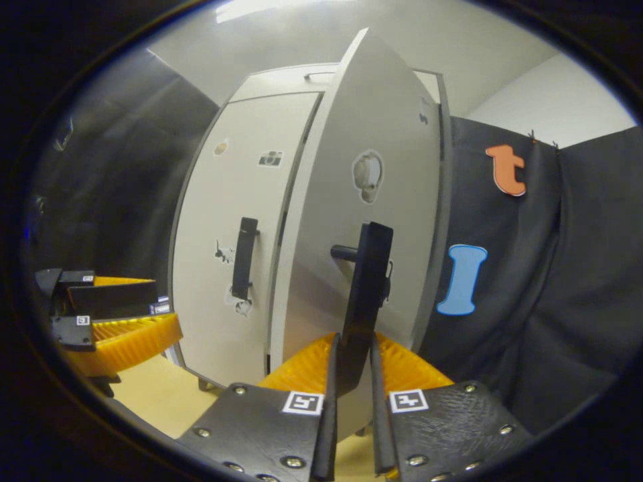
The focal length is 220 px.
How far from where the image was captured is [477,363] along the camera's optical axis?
64.6cm

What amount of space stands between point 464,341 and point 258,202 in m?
0.961

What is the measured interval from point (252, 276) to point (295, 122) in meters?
0.338

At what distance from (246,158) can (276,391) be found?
417mm

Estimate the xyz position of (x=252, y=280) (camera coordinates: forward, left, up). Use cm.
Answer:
(36.1, 12.3, -7.7)

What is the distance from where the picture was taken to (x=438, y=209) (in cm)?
29.0

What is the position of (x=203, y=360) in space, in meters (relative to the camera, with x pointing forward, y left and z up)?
(0.389, 0.302, -0.320)

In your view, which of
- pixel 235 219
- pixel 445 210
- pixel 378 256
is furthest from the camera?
pixel 235 219

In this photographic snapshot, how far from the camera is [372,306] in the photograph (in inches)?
4.58

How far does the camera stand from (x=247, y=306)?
0.363 metres

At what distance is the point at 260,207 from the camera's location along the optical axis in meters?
0.361

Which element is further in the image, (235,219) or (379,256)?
(235,219)

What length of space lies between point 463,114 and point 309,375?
2663mm

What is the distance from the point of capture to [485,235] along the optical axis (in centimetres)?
66.1

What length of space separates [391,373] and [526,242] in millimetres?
916

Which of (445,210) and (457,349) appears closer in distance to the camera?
(445,210)

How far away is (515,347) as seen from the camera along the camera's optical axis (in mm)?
564

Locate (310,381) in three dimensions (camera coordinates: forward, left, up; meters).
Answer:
(0.080, 0.008, -0.073)

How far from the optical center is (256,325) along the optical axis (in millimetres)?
360

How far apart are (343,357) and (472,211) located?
2.773ft

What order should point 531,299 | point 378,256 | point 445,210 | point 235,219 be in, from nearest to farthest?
point 378,256
point 445,210
point 235,219
point 531,299

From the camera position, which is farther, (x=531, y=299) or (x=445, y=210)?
(x=531, y=299)

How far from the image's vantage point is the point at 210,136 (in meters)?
0.399
